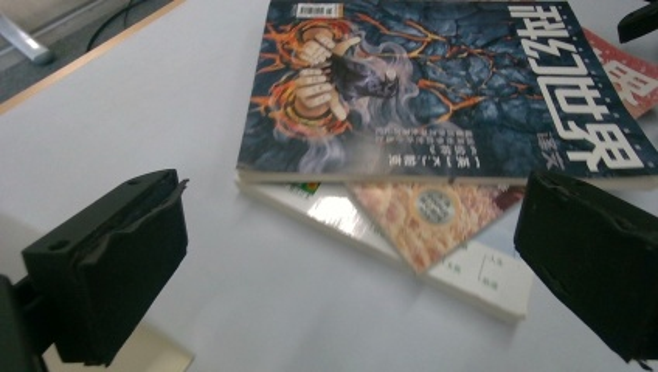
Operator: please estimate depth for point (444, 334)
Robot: Its depth is about 7.4 inches.
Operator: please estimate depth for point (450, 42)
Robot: Its depth is about 10.4 inches.
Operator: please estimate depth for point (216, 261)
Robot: Its depth is about 8.2 inches.
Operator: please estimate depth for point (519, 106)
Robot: Its depth is about 9.1 inches.
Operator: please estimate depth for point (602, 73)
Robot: Its depth is about 9.7 inches.
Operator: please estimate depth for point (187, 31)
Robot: Its depth is about 12.7 inches.
